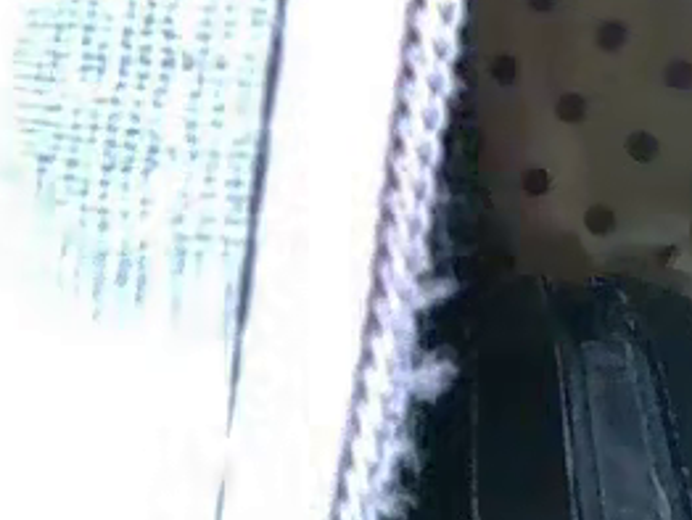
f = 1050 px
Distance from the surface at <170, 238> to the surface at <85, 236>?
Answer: 0.5 cm.
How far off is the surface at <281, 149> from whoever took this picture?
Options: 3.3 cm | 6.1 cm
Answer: 6.1 cm
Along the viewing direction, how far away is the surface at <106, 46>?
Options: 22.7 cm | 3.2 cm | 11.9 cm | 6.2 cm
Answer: 6.2 cm
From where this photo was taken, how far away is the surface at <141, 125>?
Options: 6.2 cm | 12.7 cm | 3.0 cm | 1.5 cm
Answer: 6.2 cm
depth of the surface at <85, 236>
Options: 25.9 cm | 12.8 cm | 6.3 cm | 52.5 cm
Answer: 6.3 cm
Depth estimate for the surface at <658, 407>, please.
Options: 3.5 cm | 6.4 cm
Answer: 6.4 cm
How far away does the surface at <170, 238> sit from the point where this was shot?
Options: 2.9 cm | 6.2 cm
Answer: 6.2 cm
